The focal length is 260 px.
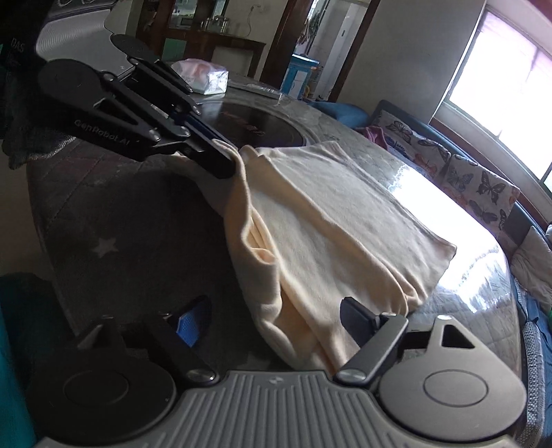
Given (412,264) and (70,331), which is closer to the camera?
(70,331)

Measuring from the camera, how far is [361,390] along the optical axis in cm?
4.8

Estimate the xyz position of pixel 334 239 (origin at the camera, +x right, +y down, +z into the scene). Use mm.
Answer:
(54, 1, 235)

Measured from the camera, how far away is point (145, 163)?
25.9cm

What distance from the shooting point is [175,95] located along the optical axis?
0.521 ft

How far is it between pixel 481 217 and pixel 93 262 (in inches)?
80.20

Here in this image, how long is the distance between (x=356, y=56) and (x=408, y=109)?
2.084 feet

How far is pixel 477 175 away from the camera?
1.365m

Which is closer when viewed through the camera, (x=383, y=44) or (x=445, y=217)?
(x=445, y=217)

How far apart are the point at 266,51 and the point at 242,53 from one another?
0.944 feet

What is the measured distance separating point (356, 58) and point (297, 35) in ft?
2.648

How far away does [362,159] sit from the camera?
1.577 feet

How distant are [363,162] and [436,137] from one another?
161.7 centimetres

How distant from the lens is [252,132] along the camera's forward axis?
1.369 ft

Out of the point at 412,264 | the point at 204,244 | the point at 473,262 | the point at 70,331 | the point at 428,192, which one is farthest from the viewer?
the point at 428,192

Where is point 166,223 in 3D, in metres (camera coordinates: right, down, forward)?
(-0.094, -0.013, 0.208)

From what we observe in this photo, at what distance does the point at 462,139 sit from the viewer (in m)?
1.663

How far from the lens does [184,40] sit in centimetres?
166.4

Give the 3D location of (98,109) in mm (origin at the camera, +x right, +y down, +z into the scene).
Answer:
(-95, -70, 100)

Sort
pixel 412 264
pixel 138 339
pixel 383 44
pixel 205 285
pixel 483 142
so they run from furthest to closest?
pixel 483 142, pixel 383 44, pixel 412 264, pixel 205 285, pixel 138 339

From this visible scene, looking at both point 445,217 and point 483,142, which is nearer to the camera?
point 445,217

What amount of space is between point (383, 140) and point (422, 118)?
1.865 ft

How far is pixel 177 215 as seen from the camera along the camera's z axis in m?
0.219
